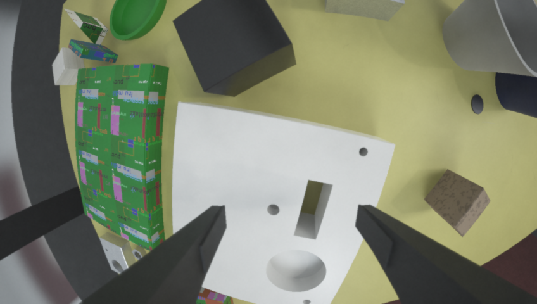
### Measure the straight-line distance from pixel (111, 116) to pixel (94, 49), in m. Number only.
0.081

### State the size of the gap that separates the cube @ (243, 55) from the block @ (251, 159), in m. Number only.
0.009

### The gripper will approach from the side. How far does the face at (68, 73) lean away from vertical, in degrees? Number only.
0

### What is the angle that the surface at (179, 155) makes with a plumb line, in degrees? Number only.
90

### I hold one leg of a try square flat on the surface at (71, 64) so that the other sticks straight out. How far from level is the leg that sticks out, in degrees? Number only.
0

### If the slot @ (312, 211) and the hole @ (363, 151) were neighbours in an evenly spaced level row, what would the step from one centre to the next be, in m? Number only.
0.055

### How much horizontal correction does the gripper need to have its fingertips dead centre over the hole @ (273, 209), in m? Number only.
0.022

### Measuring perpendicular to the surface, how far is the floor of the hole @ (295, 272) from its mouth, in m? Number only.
0.019

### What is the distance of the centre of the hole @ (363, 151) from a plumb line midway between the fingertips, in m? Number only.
0.054

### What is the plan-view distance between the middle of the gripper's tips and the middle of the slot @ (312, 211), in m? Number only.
0.020

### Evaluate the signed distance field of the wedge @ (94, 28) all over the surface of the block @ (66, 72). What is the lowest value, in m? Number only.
0.023

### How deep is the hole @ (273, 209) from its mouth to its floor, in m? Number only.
0.011

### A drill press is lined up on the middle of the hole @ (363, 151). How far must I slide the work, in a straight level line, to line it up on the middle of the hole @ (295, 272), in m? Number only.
0.113

